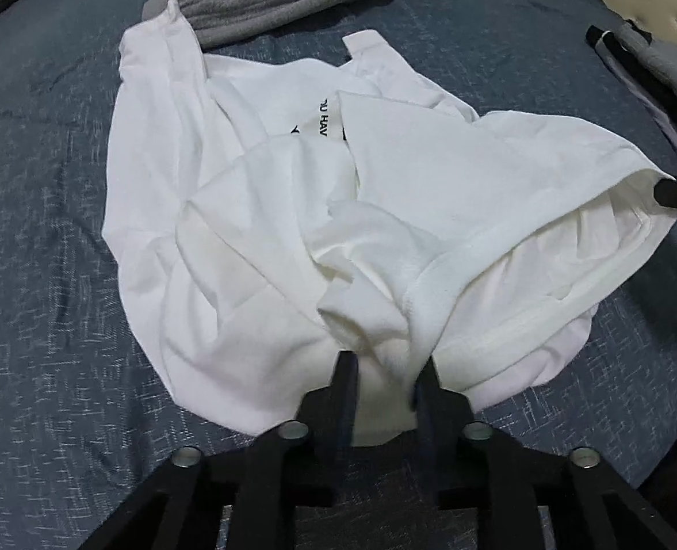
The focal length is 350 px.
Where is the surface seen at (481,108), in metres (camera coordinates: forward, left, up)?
(0.307, -0.141, 0.169)

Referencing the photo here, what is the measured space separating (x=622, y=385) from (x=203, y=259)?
1.002ft

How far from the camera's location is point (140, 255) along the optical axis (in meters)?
0.201

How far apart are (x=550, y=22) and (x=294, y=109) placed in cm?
60.9

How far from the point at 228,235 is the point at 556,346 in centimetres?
18.0

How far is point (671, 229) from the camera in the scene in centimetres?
28.6

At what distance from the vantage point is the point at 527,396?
0.197 meters

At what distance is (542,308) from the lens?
0.498 ft

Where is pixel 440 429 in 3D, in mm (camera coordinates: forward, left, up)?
(78, -24, -38)

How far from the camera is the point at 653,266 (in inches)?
10.10

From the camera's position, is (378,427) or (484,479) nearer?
(484,479)

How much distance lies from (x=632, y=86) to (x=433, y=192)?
1.982 feet

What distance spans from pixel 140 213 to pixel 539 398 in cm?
30.0

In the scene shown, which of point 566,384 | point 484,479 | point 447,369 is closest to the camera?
point 484,479

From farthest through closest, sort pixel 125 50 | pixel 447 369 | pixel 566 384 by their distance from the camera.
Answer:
pixel 125 50 → pixel 566 384 → pixel 447 369

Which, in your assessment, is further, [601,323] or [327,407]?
[601,323]

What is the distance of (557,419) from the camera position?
7.55 inches

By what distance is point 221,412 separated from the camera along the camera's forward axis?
0.162 metres

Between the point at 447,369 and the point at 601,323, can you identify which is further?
the point at 601,323

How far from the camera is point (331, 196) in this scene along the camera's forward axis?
0.173 meters

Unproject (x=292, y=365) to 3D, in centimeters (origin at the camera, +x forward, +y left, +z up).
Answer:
(15.1, 2.1, -3.9)

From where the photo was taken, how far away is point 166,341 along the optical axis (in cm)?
16.7

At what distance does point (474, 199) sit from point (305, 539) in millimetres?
203
